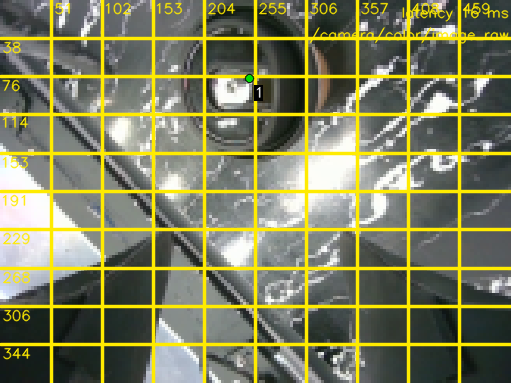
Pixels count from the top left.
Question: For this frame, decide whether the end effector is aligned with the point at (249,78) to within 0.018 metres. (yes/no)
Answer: no

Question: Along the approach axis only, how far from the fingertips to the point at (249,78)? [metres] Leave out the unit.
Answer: 0.073

